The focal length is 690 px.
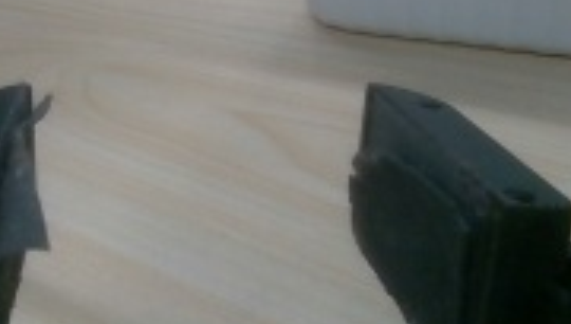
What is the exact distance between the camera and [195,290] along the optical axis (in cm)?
19.2

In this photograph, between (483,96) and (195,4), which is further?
(195,4)

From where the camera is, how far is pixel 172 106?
0.254m

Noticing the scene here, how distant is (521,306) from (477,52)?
0.191 m

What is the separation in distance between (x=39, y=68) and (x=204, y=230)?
12.6 centimetres

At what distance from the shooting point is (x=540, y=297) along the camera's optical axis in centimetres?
8.1

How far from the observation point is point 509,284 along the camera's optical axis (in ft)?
0.260

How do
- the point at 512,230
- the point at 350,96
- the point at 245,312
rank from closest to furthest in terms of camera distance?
the point at 512,230, the point at 245,312, the point at 350,96

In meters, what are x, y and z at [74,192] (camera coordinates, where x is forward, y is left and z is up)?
(0.225, 0.070, -0.011)

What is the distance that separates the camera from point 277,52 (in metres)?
0.272

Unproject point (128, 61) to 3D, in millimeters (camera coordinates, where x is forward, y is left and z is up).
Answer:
(279, 65, 41)

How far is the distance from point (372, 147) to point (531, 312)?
3.0 centimetres

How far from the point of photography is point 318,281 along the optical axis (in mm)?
192

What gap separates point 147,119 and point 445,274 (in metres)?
0.181

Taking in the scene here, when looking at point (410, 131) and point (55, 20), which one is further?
point (55, 20)

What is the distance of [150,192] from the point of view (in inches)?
8.73

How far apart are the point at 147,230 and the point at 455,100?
11.0 cm

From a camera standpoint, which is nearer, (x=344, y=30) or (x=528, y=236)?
(x=528, y=236)

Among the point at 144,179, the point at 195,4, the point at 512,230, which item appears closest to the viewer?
the point at 512,230

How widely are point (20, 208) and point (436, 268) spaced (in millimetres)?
50

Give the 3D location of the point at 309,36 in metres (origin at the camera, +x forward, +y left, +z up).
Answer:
(0.279, -0.009, 0.050)

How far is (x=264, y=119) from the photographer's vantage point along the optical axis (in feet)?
0.799

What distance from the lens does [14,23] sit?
1.034 feet
